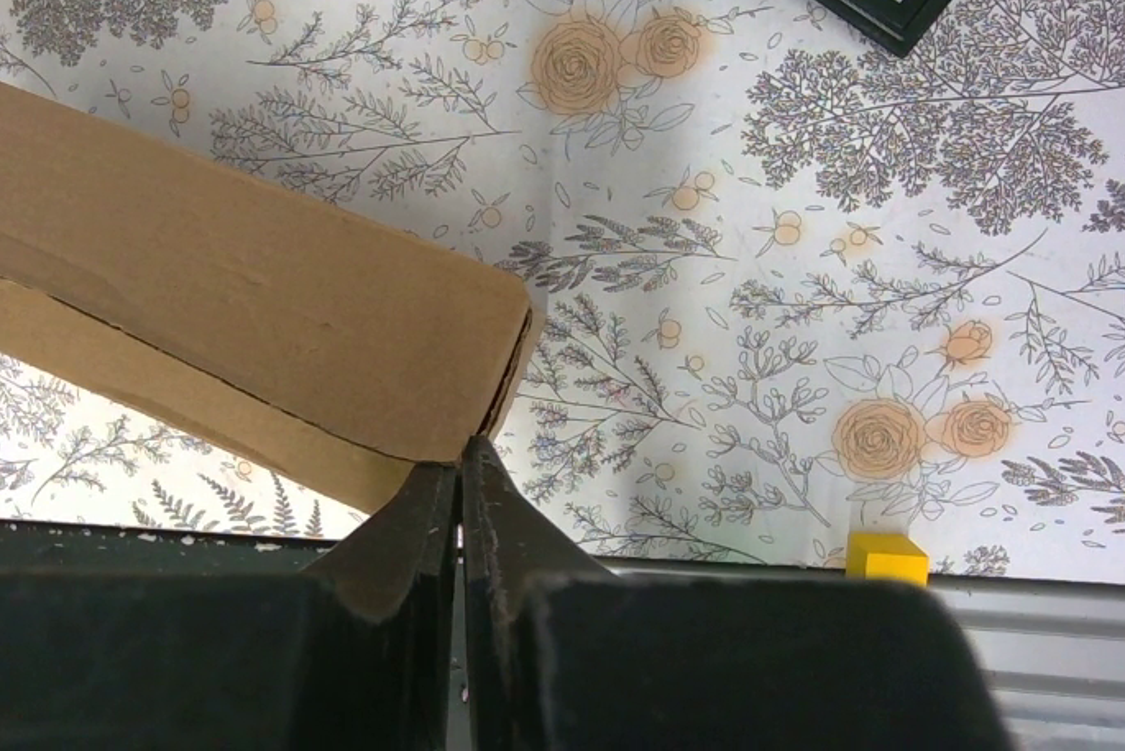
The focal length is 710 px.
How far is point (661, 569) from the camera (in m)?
0.353
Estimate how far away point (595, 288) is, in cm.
33.6
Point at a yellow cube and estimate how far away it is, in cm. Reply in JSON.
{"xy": [884, 554], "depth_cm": 31.2}
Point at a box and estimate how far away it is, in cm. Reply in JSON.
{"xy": [294, 331], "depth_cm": 15.2}
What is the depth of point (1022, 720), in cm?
33.4
